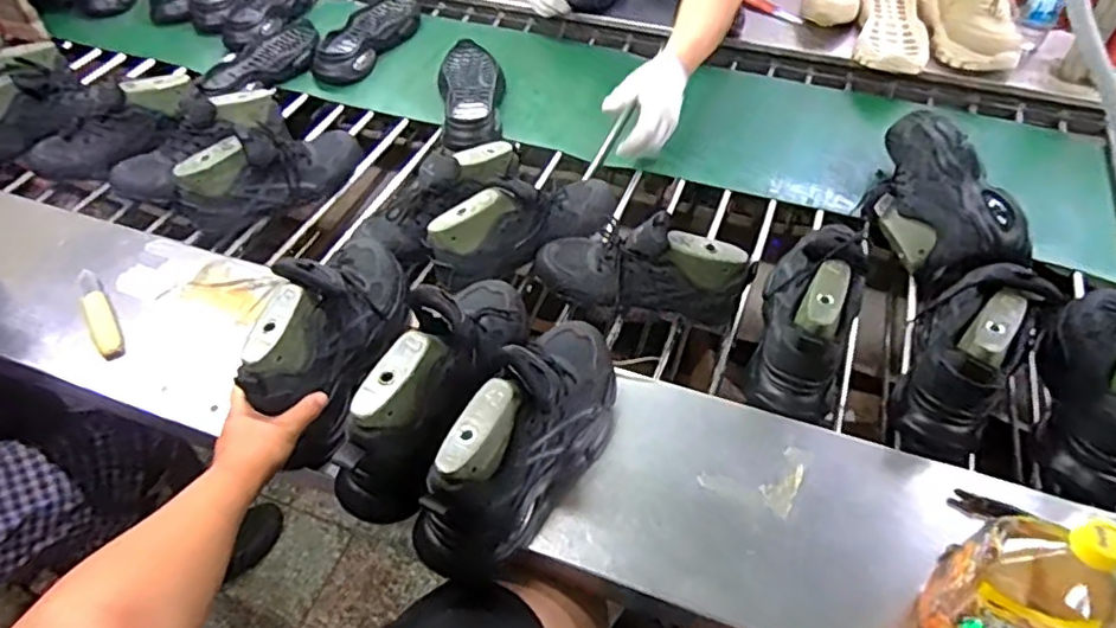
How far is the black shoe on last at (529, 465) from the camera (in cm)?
66.6
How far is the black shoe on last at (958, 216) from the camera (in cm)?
98.0
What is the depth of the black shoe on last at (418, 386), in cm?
69.3
